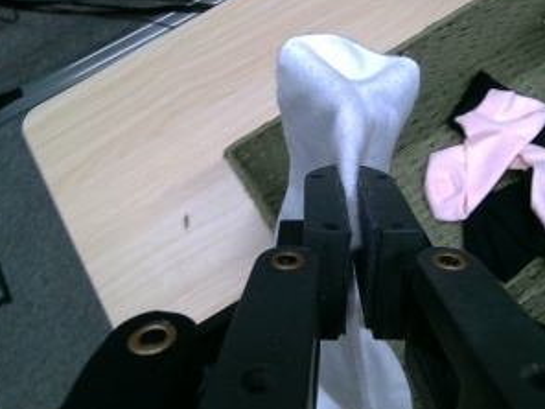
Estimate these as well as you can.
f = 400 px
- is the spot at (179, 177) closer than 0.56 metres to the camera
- Yes
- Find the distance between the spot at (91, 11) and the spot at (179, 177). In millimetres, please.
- The distance is about 1218 millimetres.
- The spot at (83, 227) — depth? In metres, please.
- Approximately 0.446 metres.
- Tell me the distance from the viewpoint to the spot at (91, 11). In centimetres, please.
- Roughly 137.8 centimetres from the viewpoint.
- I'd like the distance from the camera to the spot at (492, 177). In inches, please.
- Looks like 14.4 inches.
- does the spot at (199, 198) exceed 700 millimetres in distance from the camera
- No
